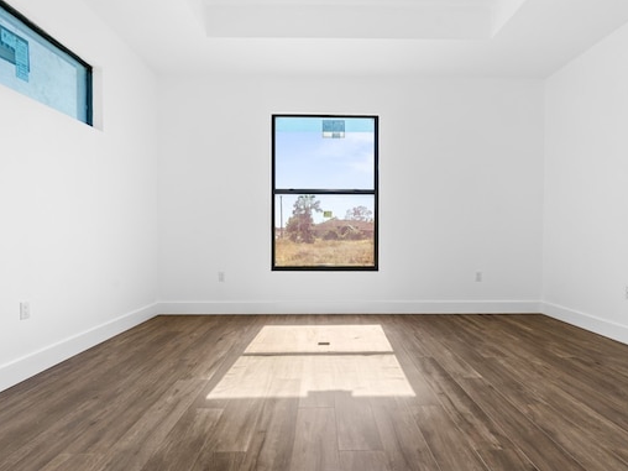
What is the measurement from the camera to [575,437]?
1709 millimetres

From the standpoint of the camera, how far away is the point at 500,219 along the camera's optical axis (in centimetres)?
461

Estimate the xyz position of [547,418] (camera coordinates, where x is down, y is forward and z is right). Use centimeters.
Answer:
(92, 189, 117)

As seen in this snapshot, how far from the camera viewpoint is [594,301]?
3.71m

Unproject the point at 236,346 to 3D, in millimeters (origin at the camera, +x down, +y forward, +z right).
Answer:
(937, 3247, -646)

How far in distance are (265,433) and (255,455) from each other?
0.63 ft

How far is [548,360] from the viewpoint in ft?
9.21

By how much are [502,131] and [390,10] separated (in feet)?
6.65

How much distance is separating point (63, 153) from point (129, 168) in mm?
1017

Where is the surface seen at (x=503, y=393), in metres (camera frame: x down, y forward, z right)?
(0.92, 2.20, 1.11)

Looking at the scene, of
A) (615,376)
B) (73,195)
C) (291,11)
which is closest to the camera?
(615,376)

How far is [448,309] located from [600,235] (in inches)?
68.1

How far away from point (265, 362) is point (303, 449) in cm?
123

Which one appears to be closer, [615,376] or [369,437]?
[369,437]

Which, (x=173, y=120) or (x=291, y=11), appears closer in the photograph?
(x=291, y=11)

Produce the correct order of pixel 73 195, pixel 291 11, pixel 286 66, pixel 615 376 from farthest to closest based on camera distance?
1. pixel 286 66
2. pixel 291 11
3. pixel 73 195
4. pixel 615 376

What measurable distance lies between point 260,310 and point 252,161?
5.86ft

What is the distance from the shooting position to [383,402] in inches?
83.0

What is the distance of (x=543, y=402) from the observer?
2.07m

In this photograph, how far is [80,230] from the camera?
10.4 feet

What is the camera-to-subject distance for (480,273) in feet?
15.1

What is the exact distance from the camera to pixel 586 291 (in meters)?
3.82

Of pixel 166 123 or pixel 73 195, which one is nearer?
pixel 73 195
